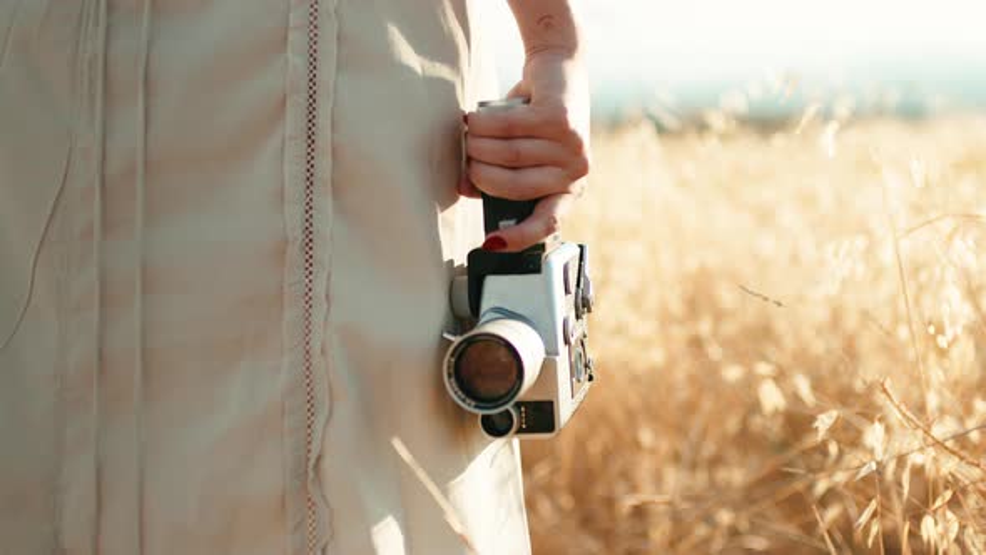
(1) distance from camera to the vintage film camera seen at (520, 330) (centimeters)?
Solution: 109.9 cm.
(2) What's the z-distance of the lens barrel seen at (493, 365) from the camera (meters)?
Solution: 1.085 m.
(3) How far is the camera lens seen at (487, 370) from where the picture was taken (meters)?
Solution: 1.087 m.
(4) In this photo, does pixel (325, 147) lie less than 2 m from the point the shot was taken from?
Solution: Yes.
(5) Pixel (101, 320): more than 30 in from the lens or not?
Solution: Yes.
